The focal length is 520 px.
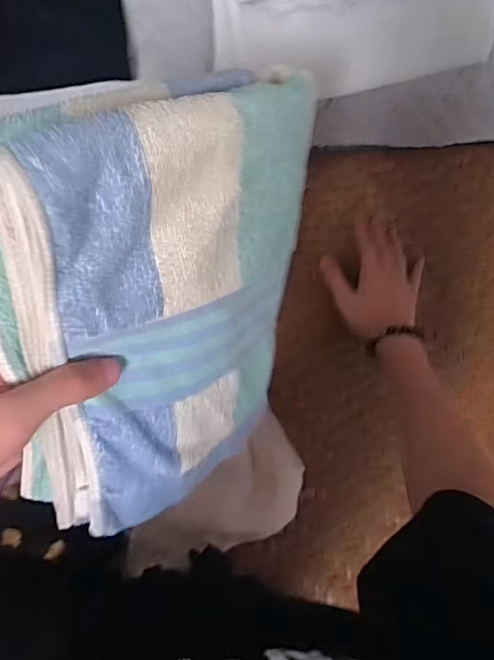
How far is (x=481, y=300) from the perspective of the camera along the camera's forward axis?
2.194ft

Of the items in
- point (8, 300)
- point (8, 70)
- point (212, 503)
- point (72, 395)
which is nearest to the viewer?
point (8, 300)

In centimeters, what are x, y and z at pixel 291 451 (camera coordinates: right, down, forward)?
(4.9, 13.3, 60.0)

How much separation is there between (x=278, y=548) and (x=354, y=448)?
147mm

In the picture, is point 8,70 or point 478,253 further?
point 478,253

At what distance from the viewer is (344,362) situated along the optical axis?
0.649 metres

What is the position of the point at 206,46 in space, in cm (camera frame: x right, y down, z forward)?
(-3.7, -25.6, 45.2)

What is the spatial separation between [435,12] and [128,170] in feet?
1.246

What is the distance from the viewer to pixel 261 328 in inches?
13.32

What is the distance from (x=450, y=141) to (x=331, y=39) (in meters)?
0.258

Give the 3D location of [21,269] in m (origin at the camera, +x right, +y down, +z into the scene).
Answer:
(-0.096, -0.027, 0.221)

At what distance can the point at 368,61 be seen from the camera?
470mm

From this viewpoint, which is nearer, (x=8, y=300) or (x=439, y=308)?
(x=8, y=300)

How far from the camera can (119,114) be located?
20.8 cm

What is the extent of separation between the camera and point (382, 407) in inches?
25.67

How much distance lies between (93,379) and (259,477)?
372 millimetres

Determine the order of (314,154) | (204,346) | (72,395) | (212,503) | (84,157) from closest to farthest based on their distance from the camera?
(84,157), (72,395), (204,346), (212,503), (314,154)

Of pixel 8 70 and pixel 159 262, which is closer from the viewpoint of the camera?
pixel 159 262

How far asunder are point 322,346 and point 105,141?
1.553 feet

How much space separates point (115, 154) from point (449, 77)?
42.5 centimetres

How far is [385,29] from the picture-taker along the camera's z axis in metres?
0.451

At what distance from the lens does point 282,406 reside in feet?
2.099

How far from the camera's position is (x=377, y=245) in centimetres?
62.9
